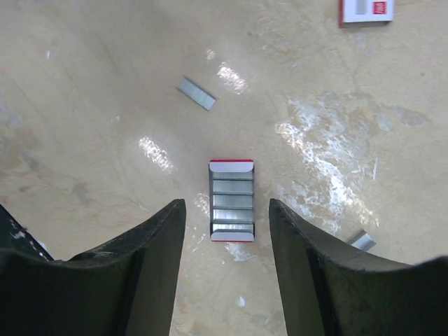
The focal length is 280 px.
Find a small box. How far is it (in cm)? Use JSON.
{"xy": [367, 12], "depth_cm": 21.9}
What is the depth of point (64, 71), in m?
0.257
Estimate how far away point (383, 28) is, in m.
0.229
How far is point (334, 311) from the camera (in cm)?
6.1
